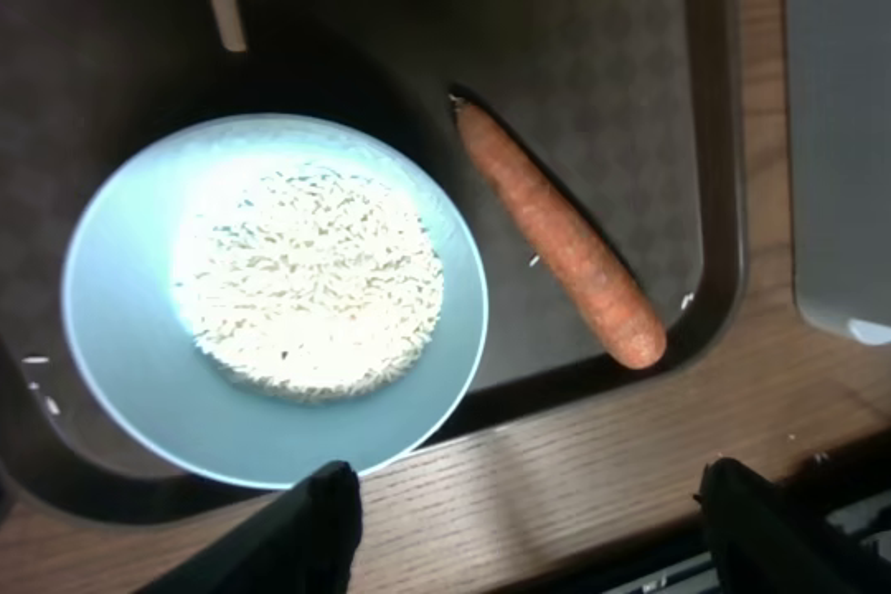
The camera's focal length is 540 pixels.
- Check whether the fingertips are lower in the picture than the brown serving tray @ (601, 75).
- yes
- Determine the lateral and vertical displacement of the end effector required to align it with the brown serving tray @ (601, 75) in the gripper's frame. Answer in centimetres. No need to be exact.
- 3 cm to the right, then 6 cm up
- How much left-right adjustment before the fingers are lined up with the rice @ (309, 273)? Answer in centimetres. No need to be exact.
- 8 cm to the left
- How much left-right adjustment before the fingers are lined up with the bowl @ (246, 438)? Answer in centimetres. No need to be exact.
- 10 cm to the left
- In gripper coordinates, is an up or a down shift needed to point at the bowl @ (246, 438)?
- down
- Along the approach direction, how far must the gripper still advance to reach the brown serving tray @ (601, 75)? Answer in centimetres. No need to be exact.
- 16 cm
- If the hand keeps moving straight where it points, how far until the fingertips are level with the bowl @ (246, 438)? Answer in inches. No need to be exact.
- 3 in
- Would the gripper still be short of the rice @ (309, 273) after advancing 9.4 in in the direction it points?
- no
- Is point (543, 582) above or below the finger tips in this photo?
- below
